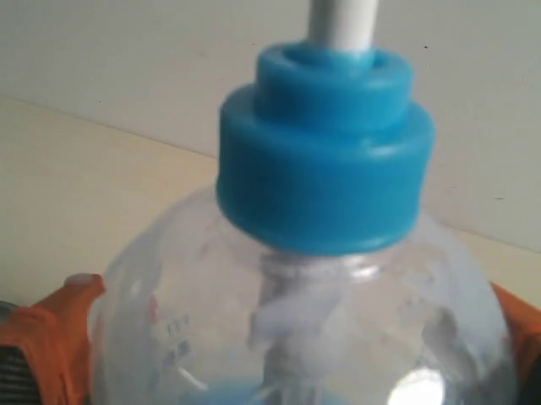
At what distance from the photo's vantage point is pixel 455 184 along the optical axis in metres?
0.349

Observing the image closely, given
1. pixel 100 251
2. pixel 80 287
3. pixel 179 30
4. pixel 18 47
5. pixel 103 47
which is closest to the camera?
pixel 80 287

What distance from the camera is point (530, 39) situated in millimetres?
278

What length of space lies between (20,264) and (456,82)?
355mm

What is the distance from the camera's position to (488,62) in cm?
29.6

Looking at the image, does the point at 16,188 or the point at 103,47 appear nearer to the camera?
the point at 16,188

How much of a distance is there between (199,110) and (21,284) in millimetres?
227

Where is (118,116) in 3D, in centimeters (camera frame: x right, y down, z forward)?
(-17.9, -8.2, 49.8)

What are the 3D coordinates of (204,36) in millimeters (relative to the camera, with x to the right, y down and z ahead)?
(-60, -139, 391)

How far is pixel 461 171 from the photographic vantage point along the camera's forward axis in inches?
13.45

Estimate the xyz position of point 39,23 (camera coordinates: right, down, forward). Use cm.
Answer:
(-26.3, -18.6, 48.2)

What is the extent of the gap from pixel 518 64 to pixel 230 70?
0.235 m

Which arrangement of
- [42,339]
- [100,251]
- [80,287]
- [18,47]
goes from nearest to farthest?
[42,339] → [80,287] → [100,251] → [18,47]

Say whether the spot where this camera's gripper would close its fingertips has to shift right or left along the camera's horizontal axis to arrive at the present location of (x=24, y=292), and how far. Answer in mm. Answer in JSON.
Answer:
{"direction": "left", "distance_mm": 173}

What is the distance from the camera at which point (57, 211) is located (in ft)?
1.251

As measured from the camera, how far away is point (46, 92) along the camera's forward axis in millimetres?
538

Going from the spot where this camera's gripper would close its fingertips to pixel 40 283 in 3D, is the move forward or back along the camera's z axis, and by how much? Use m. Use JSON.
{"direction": "forward", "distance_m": 0.183}

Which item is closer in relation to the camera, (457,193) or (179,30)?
(457,193)

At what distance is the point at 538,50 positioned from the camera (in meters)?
0.279

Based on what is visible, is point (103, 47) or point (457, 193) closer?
point (457, 193)

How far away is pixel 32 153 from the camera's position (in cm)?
47.6

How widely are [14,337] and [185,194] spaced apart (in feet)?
1.098

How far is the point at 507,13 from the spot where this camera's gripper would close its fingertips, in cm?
26.6

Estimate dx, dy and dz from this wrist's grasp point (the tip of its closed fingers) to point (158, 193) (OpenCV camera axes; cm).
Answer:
(-11.1, -2.6, 29.1)

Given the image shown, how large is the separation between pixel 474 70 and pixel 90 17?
0.377 metres

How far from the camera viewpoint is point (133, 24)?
1.383 feet

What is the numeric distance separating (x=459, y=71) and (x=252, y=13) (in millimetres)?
174
